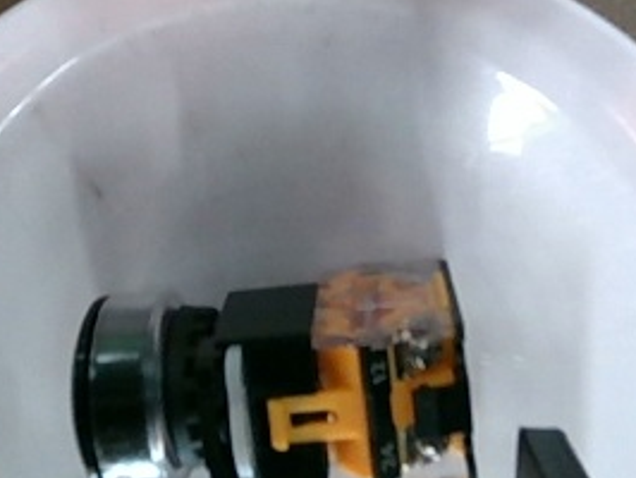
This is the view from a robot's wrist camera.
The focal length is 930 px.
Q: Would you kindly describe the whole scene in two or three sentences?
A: An electrical switch with a black body, a silvery collar and orange parts lies on its side in a pale, glossy, rounded container. Bright light reflects off the container's upper right side. A dark tip pokes into view at the bottom right.
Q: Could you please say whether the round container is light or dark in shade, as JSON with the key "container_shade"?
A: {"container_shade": "light"}
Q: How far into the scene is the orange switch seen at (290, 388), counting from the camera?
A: About 6.1 inches
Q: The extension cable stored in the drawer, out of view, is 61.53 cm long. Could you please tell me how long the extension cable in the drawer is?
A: The extension cable is 61.53 cm long.
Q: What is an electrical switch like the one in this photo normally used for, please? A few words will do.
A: Controlling an electrical circuit
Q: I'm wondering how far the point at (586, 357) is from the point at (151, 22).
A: About 4.1 inches
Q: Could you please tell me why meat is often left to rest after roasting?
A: Resting helps the meat hold on to more of its juices when it is cut.
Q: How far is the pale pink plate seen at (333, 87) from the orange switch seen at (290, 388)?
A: About 2.1 inches
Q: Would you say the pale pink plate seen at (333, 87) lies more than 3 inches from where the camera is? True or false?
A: True
